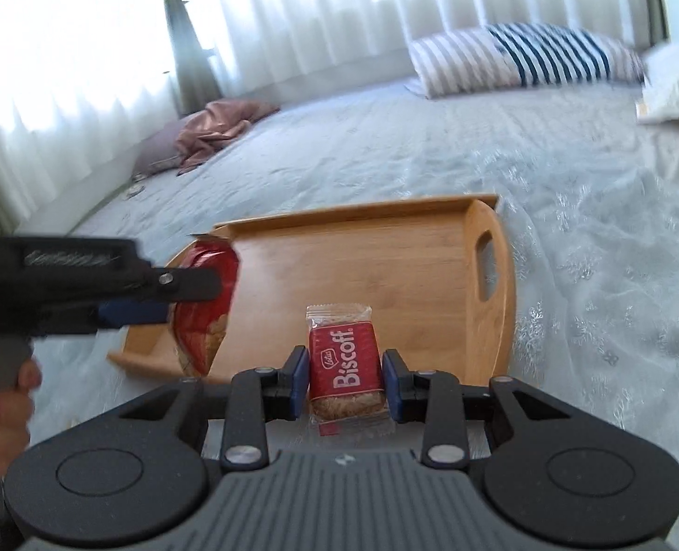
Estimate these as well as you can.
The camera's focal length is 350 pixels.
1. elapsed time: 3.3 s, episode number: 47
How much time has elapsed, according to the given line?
The elapsed time is 3.3 s.
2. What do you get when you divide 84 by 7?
84 divided by 7 is 12.
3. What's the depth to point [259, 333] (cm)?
It's about 29.8 centimeters away.
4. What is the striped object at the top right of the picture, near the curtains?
It is a pillow.
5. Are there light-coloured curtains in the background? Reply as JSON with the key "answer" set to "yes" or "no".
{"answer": "yes"}
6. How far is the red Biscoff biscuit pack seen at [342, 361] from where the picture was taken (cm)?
It's roughly 13.3 centimeters from the lens.
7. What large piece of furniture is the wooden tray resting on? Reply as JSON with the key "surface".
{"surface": "bed"}
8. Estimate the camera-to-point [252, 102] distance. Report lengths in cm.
That's 143.1 centimeters.
